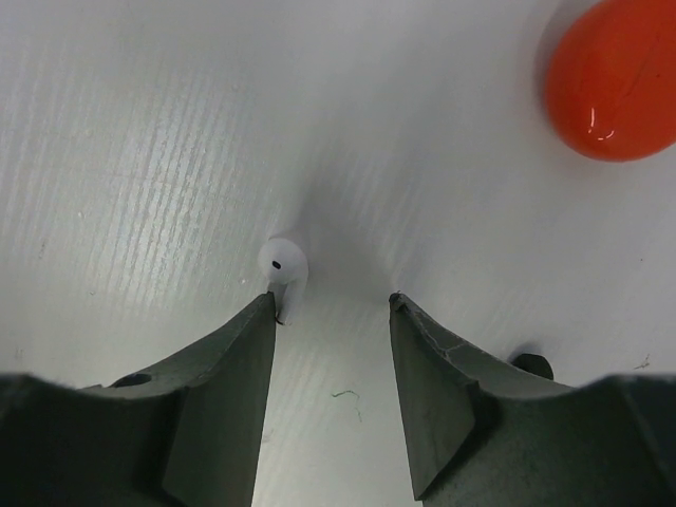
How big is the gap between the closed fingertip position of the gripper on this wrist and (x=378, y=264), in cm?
2.1

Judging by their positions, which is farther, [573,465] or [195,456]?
[195,456]

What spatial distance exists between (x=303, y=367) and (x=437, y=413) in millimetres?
86

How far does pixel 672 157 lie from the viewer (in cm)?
14.4

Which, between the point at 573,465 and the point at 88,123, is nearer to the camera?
the point at 573,465

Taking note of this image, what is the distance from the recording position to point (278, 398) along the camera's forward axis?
0.164m

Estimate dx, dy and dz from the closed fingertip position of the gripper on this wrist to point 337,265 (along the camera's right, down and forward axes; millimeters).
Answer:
(2, -13, -1)

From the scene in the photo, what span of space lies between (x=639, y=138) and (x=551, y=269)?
0.052 meters

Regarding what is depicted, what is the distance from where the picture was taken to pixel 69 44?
0.123m

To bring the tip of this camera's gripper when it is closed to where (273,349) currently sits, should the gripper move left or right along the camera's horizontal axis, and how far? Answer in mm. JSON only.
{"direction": "left", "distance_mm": 20}

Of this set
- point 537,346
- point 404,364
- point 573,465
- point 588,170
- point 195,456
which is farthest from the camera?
point 537,346

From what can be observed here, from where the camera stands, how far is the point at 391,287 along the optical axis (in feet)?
0.500

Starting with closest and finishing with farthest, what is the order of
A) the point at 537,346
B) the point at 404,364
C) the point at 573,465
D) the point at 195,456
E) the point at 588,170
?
the point at 573,465 → the point at 195,456 → the point at 404,364 → the point at 588,170 → the point at 537,346

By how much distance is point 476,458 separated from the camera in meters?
0.062

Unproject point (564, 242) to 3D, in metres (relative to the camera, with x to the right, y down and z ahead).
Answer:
(0.084, -0.005, 0.151)

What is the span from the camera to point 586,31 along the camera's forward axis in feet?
0.383

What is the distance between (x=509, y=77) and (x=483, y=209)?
44 mm

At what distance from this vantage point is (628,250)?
0.154 metres

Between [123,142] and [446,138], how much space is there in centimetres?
10.6

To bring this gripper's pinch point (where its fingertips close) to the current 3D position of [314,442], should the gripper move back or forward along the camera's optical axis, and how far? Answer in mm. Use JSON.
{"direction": "forward", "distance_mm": 22}

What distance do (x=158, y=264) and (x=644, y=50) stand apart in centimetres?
16.5

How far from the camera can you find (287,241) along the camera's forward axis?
5.69 inches

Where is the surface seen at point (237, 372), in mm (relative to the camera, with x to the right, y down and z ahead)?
(-22, 26, 90)

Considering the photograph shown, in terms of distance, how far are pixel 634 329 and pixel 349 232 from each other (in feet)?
0.403

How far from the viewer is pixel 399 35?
12.7cm

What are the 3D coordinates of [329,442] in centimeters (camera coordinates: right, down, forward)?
(-0.4, 7.8, 17.2)

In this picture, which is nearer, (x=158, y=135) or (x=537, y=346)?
(x=158, y=135)
